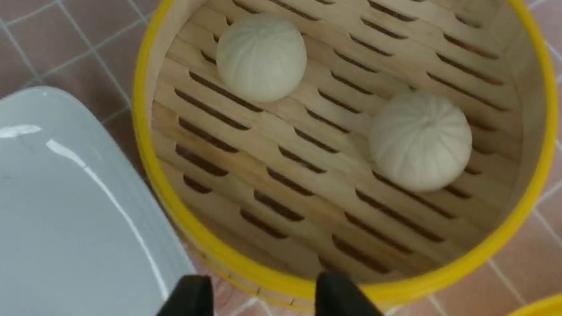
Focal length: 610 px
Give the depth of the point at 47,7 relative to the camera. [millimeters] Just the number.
438
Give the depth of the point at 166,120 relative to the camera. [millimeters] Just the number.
368
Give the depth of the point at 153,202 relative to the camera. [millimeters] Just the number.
360
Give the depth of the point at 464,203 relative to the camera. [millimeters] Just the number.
343
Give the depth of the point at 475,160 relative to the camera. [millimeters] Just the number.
355
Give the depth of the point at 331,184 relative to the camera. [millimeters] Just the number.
359
